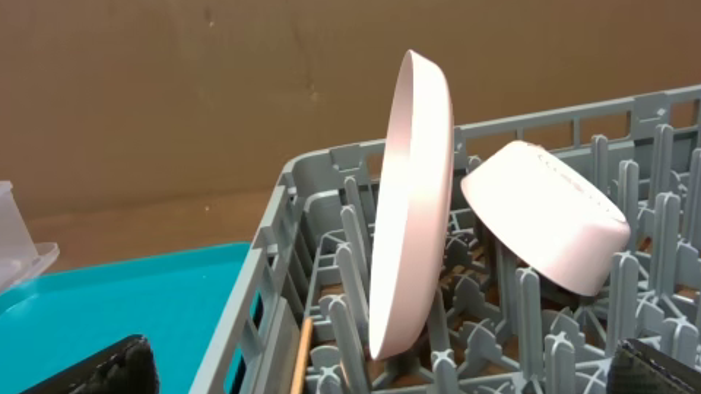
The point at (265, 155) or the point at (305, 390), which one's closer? the point at (305, 390)
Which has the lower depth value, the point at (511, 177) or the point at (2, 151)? the point at (511, 177)
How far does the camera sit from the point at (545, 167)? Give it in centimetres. approx. 29 centimeters
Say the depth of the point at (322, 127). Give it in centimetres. approx. 62 centimeters
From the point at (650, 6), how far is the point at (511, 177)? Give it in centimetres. approx. 37 centimeters
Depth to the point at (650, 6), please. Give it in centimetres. approx. 50 centimeters
